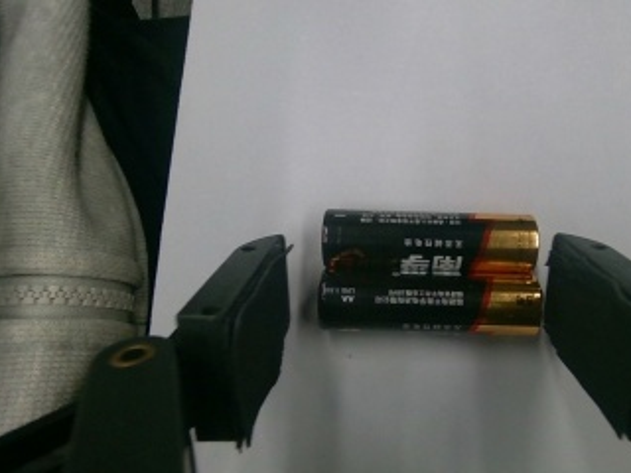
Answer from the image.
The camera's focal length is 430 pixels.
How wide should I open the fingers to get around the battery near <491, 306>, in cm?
1.1 cm.
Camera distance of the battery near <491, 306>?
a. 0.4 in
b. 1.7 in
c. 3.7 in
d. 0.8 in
c.
